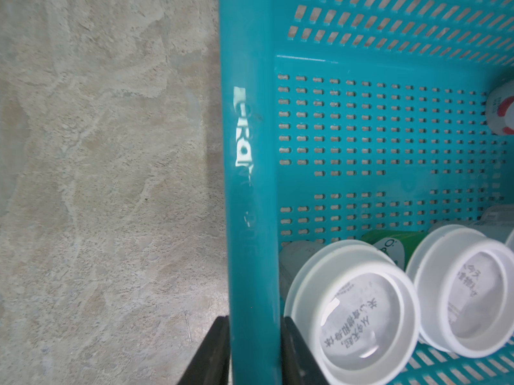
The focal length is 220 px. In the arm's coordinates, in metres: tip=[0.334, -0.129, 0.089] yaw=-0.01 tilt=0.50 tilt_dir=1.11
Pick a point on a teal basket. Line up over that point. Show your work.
Teal basket: pixel (361, 143)
Spot straight below the gripper: (256, 323)
Offset right in the picture ~ 0.119 m
Offset up in the picture ~ 0.097 m
Picture right, in the arm's axes = (cos(yaw), sin(yaw)) = (cos(-0.01), sin(-0.01)) = (1.000, -0.010)
Picture up, in the arm's axes = (-sin(yaw), cos(yaw)) = (0.010, 1.000)
Move = offset right * picture right + offset up * picture up = 0.119 * (1.000, -0.010) + 0.097 * (0.010, 1.000) = (0.120, 0.096) m
Target = tip + move = (0.334, -0.129) + (0.120, 0.096) = (0.454, -0.033) m
Length of the move = sqrt(0.120**2 + 0.096**2) = 0.154 m
Lined up to begin with (within 0.02 m)? 0.154 >= 0.02, so no
